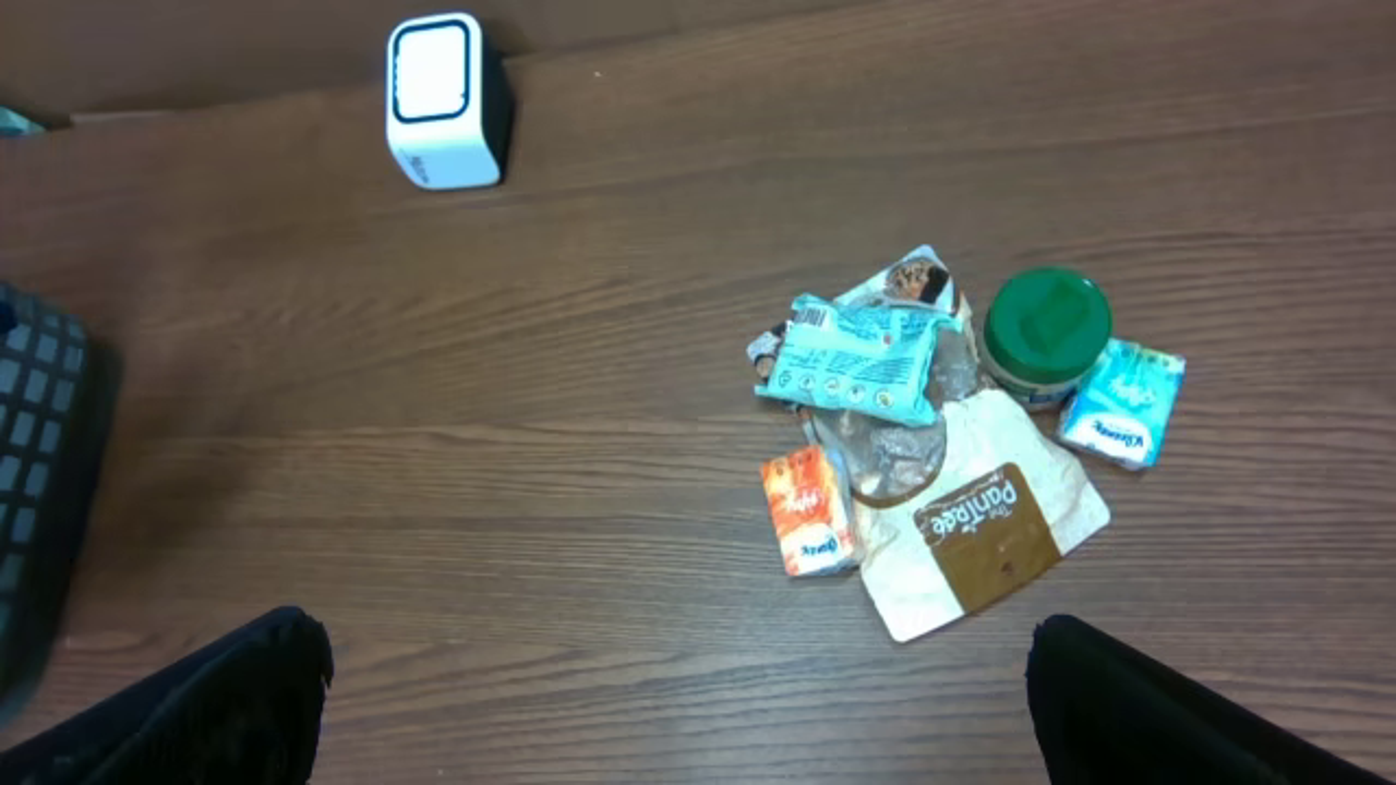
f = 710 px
Query: What would you say the width of the green-lidded jar is?
Result: approx. 2.4 in
Query: Report the point-to-point distance between the white barcode scanner at pixel 448,86 and the green-lidded jar at pixel 1050,323.
Result: approx. 19.5 in
Query: Which of the white barcode scanner and the green-lidded jar is the camera farther from?
Result: the white barcode scanner
Query: Could you estimate how far the teal packet at pixel 856,356 is from the camera?
Result: approx. 17.8 in
